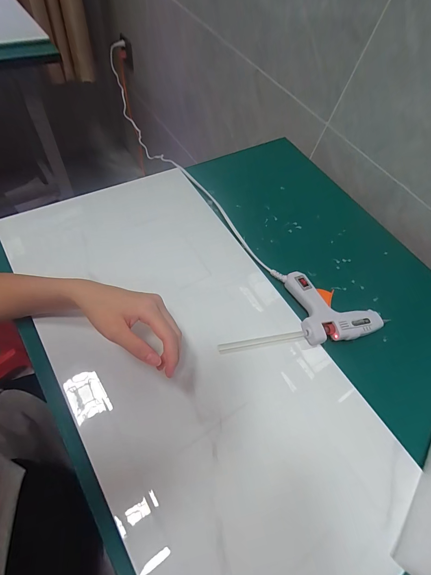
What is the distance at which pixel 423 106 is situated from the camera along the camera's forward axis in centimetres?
45.5

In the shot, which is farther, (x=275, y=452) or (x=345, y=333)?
(x=345, y=333)

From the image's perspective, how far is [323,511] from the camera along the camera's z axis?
28.3 centimetres

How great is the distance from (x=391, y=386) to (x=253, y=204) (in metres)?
0.354

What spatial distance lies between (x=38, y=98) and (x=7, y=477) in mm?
864

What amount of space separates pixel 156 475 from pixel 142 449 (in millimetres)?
29

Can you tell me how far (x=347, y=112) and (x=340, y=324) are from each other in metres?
0.435

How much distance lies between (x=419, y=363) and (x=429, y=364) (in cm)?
1.6

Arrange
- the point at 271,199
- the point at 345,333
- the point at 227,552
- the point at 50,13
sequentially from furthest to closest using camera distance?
the point at 50,13, the point at 271,199, the point at 345,333, the point at 227,552

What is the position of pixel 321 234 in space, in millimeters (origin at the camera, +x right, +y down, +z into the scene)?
(187, -93, 492)

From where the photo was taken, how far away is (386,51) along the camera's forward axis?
0.453 metres

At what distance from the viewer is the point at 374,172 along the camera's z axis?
55.6cm

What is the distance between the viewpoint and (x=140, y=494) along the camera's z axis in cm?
27.7

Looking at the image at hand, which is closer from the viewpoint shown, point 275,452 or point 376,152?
point 275,452

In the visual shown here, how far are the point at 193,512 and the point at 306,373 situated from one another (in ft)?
0.620

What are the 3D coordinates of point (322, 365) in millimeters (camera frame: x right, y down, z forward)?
(134, 98, 349)

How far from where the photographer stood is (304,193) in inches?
20.98

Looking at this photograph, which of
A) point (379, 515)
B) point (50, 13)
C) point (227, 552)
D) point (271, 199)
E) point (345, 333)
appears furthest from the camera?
point (50, 13)

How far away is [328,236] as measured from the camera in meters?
0.490

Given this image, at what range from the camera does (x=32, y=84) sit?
2.255ft

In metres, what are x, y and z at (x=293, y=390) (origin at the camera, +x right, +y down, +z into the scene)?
(0.093, 0.123, 0.330)

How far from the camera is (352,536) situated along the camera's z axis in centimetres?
27.6

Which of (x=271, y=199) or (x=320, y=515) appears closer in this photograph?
(x=320, y=515)
